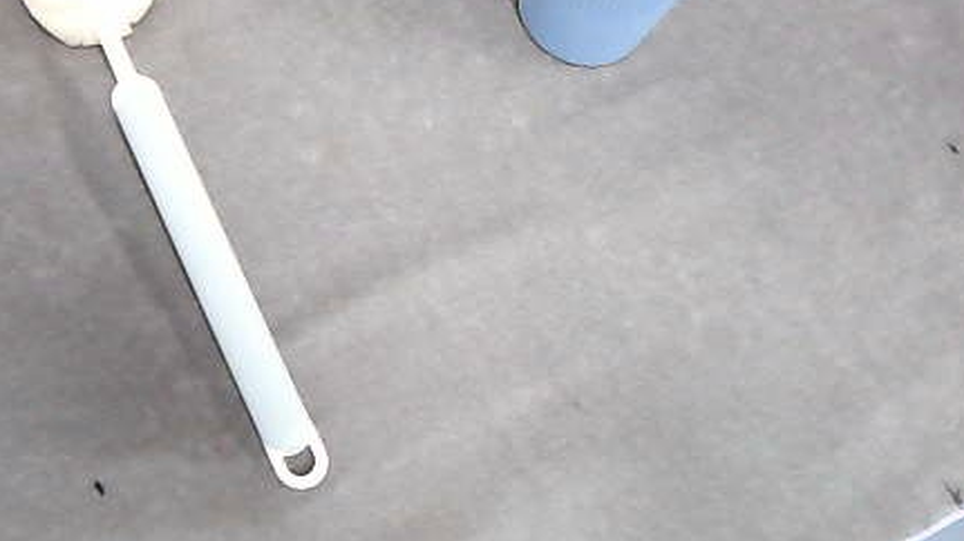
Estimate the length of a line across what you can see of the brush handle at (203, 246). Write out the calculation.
True size ≈ 17.0 cm
Opposite edges: (125, 72), (311, 486)
Size in pixels = √((311 - 125)² + (486 - 72)²) = 454 px
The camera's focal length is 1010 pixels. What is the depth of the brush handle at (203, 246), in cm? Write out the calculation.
Distance = focal length × true size / size in pixels = 1010 × 17.0 / 454 = 37.8 cm
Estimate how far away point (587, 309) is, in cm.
39.7
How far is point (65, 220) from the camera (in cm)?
38.2
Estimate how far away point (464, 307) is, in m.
0.39
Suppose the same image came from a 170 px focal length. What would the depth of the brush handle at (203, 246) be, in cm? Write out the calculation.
Distance = focal length × true size / size in pixels = 170 × 17.0 / 454 = 6.4 cm
